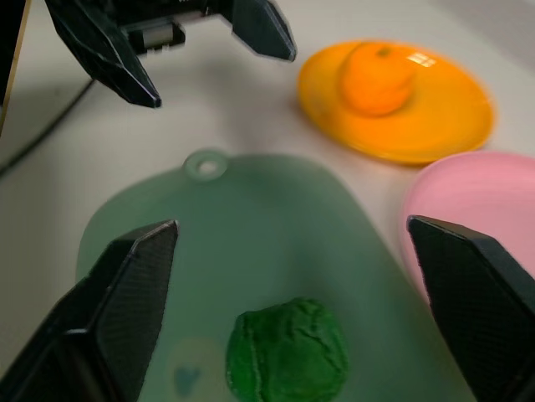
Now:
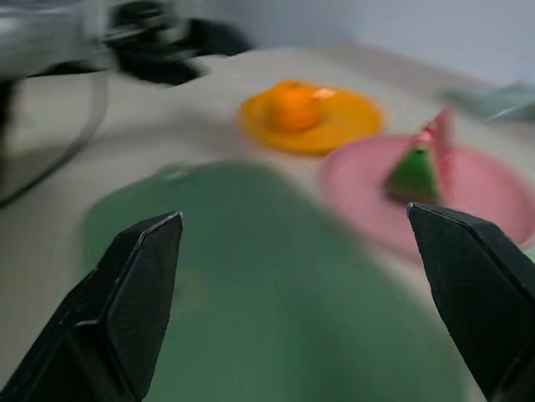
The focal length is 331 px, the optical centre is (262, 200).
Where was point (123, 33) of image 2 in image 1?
out of view
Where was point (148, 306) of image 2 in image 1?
on the gripper
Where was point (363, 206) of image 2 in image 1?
hidden
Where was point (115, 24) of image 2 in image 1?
out of view
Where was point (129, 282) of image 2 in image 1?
on the gripper
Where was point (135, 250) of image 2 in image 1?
on the gripper
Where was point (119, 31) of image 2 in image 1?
out of view
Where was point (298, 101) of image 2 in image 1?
[386, 77]
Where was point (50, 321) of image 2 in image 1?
on the gripper
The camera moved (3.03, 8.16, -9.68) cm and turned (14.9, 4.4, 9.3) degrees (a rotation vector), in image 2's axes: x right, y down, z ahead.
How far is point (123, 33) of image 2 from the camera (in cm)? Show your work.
Match in image 1: out of view, so can't triangulate
Depth ~ 25.4 cm
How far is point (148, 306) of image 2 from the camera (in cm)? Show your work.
Match in image 1: it moves with the camera, so can't triangulate
Depth ~ 7.1 cm
